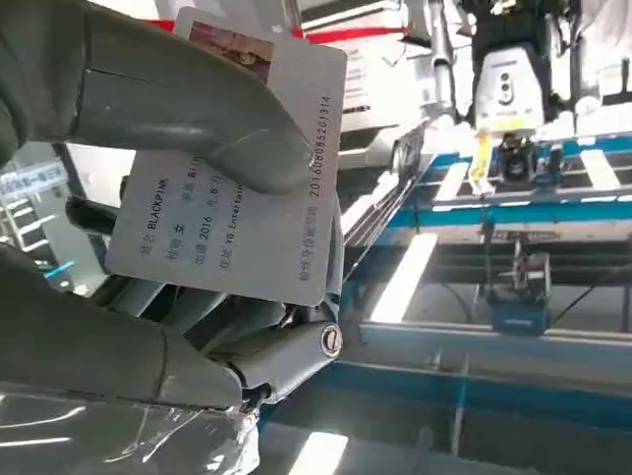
depth of pixel (562, 20) (meters): 1.9
depth of pixel (513, 91) (meters): 1.9
depth of pixel (495, 66) (meters): 1.9
depth of pixel (496, 161) (meters): 2.2
depth of pixel (567, 75) (meters): 2.0
depth of pixel (561, 20) (meters): 1.9
